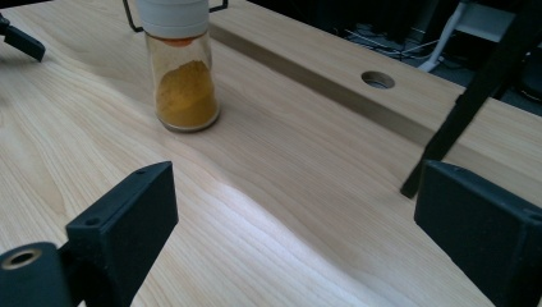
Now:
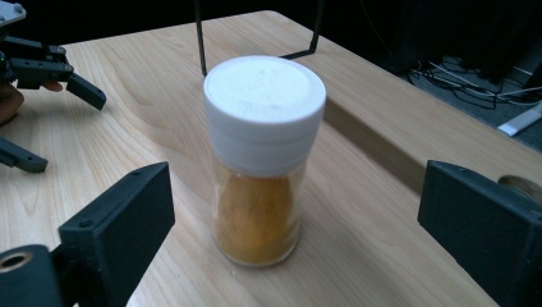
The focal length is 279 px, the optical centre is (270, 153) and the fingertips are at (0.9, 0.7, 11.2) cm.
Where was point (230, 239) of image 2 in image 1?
[169, 109]
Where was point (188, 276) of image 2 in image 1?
[143, 144]
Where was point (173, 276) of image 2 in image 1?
[132, 145]
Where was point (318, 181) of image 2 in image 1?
[233, 85]
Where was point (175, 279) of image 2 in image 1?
[134, 146]
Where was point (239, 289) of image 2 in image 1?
[182, 145]
